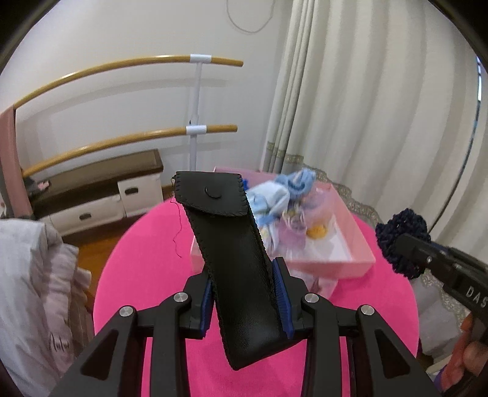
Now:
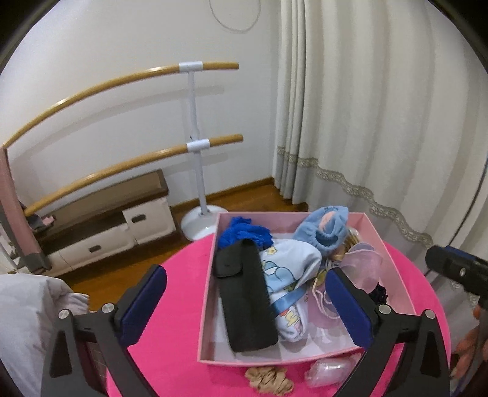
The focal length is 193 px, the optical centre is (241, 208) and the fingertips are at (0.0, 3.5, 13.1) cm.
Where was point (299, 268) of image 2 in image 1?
[272, 198]
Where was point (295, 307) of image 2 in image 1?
[268, 228]
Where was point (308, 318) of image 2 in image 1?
[278, 240]
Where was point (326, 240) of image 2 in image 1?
[295, 188]
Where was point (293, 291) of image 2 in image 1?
[267, 216]
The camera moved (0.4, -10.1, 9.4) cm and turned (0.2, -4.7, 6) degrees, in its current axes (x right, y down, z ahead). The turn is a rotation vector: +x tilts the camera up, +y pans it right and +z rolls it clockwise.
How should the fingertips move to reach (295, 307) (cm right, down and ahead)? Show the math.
Same point in image 1: (268, 228)
Lens distortion: too large to triangulate
Estimated depth ~ 23.0 cm
Right of the camera ~ 7.3 cm
Down from the camera ~ 13.4 cm
Offset = (right, down, depth) - fingertips = (7.3, 13.4, 23.0) - (0.0, 3.5, 13.1) = (7.3, 9.9, 9.9) cm
Between the fingers? no
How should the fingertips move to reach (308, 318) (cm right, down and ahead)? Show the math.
Same point in image 1: (278, 240)
Lens distortion: too large to triangulate
Estimated depth ~ 24.2 cm
Right of the camera ~ 9.9 cm
Down from the camera ~ 16.2 cm
Offset = (right, down, depth) - fingertips = (9.9, 16.2, 24.2) - (0.0, 3.5, 13.1) = (9.9, 12.7, 11.1) cm
Between the fingers? no
